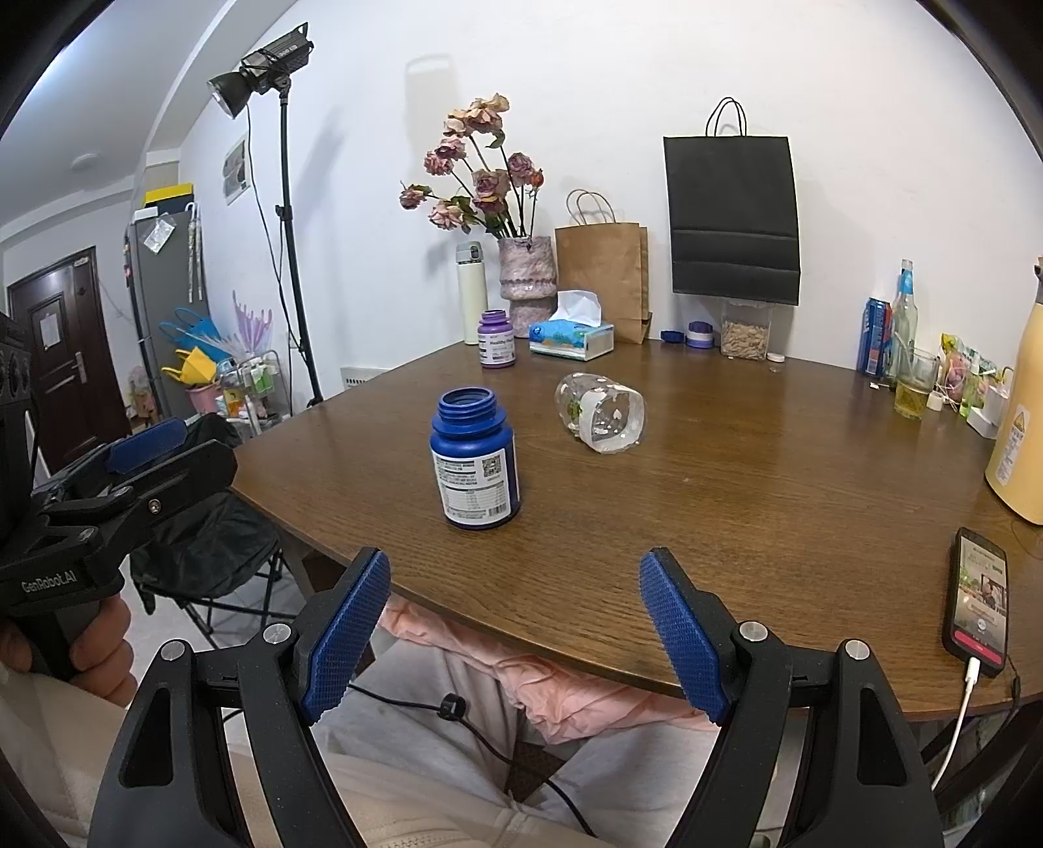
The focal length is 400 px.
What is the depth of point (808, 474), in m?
0.324
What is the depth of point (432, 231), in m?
1.036
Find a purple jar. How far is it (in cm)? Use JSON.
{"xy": [494, 328], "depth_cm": 67.3}
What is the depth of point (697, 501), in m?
0.313
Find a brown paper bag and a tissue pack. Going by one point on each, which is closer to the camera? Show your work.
Brown paper bag: pixel (603, 260), depth ≈ 79.1 cm
Tissue pack: pixel (559, 336), depth ≈ 71.5 cm
Compare the depths: 71.5 < 79.1
Closer: tissue pack
